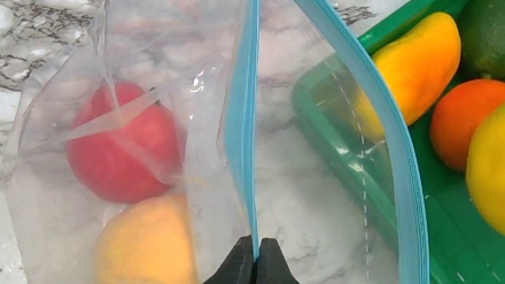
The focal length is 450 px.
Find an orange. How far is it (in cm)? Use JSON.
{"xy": [463, 109], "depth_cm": 32.9}
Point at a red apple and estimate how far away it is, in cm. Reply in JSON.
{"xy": [129, 162], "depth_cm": 28.6}
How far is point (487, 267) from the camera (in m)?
0.378
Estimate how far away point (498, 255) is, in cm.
38.1
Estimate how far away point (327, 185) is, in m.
0.361
